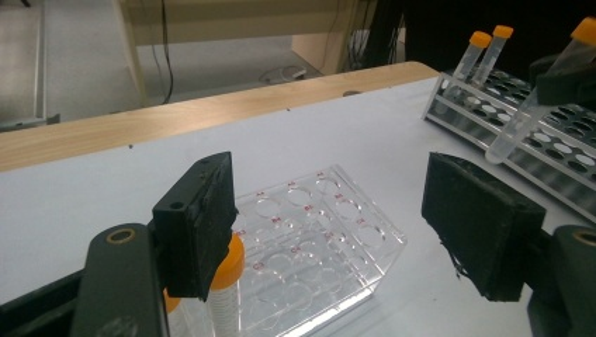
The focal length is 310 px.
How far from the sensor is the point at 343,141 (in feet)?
1.255

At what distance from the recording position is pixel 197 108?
1.425ft

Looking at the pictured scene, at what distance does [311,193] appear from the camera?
213 mm

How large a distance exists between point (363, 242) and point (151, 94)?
1.694 m

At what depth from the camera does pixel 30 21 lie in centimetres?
220.4

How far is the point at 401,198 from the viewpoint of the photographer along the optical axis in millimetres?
319

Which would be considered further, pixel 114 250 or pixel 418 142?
pixel 418 142

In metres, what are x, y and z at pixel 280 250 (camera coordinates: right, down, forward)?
(-0.010, 0.047, 0.176)

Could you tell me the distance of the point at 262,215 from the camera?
194 millimetres

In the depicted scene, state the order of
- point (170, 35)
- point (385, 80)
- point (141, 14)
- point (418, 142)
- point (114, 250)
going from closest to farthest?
point (114, 250) < point (418, 142) < point (385, 80) < point (141, 14) < point (170, 35)

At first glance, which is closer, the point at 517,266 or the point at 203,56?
the point at 517,266

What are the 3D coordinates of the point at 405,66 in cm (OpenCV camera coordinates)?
(22.7, -21.5, 64.1)

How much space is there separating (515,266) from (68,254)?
27.9 cm

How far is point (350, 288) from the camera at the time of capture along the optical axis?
208 millimetres

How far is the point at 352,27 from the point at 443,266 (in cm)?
174.1

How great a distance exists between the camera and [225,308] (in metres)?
0.131

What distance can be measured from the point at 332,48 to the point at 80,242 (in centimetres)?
192.4
